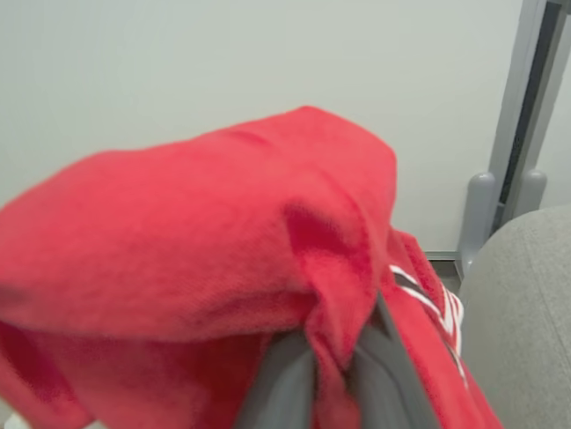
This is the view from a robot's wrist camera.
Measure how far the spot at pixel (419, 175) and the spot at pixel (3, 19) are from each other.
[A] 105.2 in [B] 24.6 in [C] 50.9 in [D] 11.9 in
[B] 24.6 in

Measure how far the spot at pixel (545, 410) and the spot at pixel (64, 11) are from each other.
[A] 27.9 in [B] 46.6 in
[A] 27.9 in

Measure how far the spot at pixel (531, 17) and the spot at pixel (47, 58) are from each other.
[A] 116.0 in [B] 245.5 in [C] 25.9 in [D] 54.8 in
[C] 25.9 in

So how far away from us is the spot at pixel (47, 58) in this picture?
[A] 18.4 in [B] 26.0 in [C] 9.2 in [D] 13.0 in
[B] 26.0 in

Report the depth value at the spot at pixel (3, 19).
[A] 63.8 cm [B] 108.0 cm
[A] 63.8 cm

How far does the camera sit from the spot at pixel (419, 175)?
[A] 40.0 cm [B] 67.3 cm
[B] 67.3 cm

